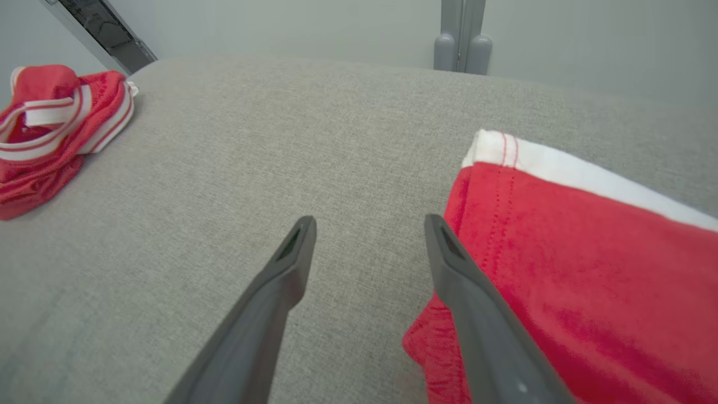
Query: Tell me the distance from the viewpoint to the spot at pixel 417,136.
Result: Around 224 mm
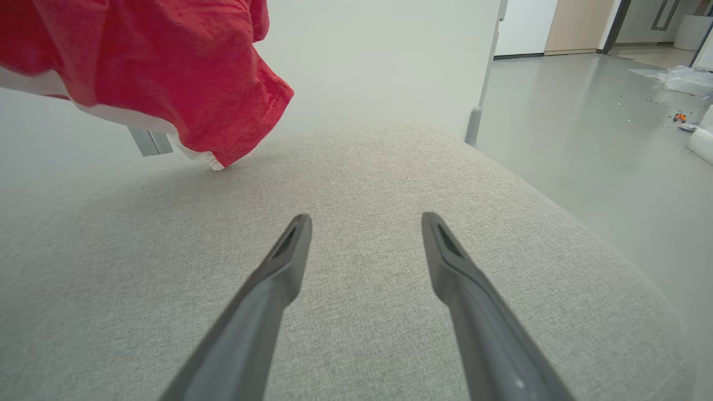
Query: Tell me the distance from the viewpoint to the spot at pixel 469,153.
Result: Around 413 mm
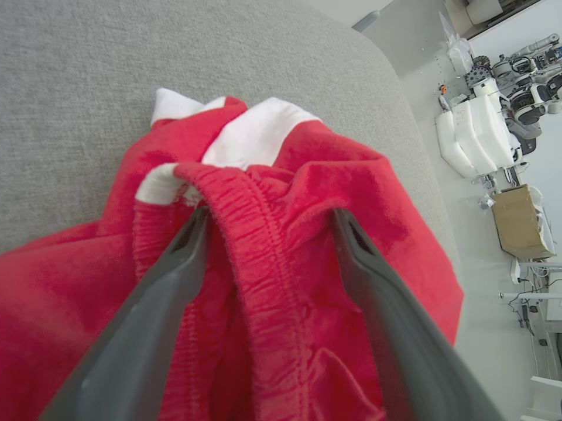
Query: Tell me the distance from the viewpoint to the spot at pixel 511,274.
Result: Around 2154 mm
